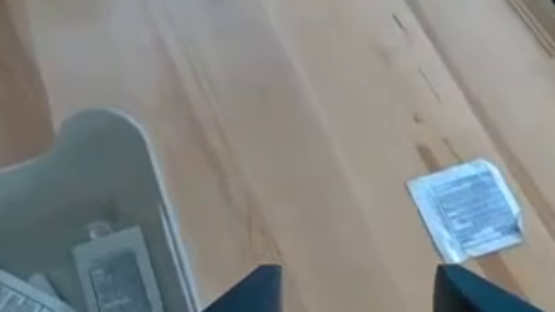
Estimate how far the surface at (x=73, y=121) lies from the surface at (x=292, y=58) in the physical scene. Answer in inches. 6.2 in
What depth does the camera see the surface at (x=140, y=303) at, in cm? 27.1 cm
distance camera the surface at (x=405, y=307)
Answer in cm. 28.1 cm
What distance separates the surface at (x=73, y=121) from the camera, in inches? 9.3 in
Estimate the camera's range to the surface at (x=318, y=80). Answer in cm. 35.0 cm
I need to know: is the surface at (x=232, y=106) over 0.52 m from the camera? no
